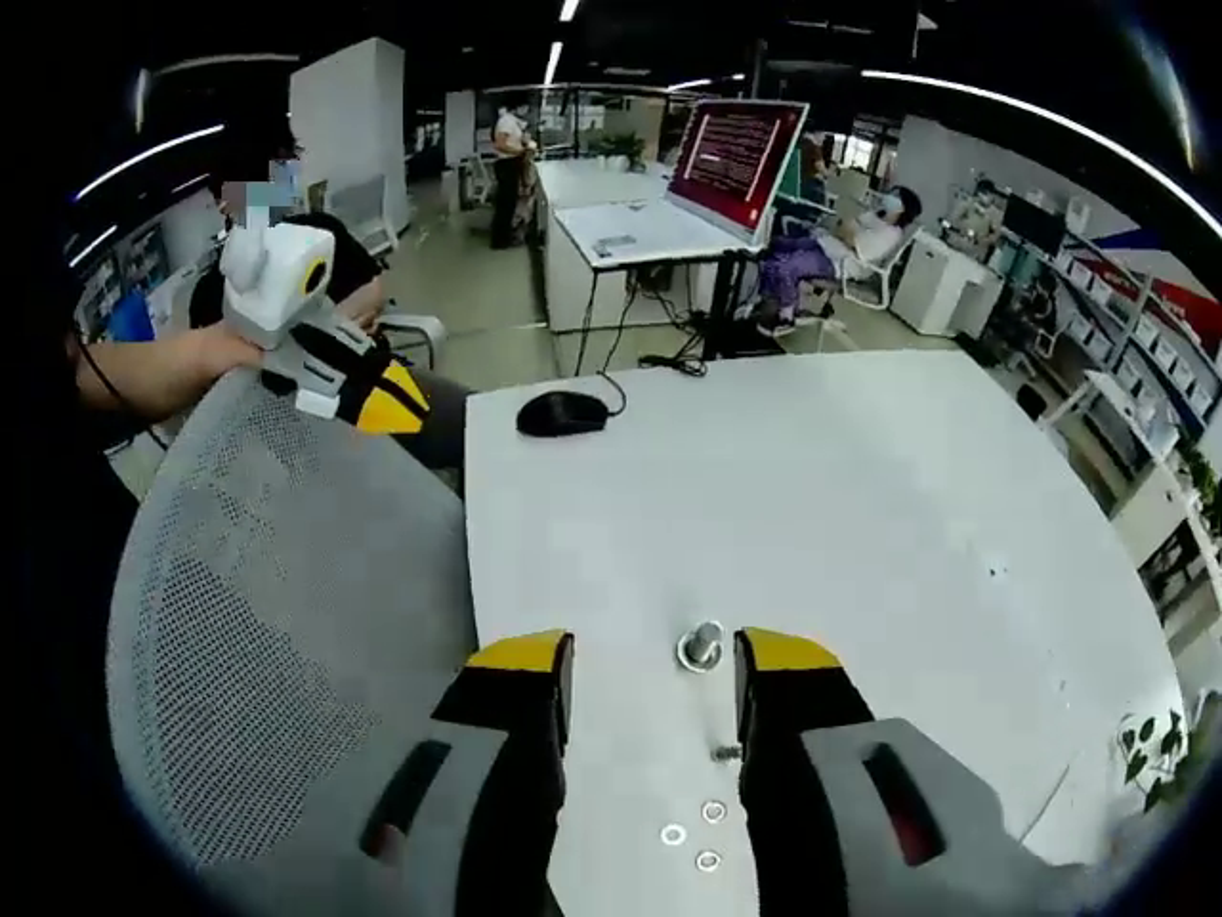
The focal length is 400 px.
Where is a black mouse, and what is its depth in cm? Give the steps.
Location: (554, 411)
Edge pixels: (518, 413), (608, 413)
Size in the image = 608 - 518 = 90 px
True size ≈ 11.1 cm
Depth = focal length × true size / size in the image = 400 × 11.1 / 90 = 49.3 cm
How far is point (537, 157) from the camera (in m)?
3.34
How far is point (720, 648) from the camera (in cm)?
31.3
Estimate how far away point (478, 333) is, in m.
2.26
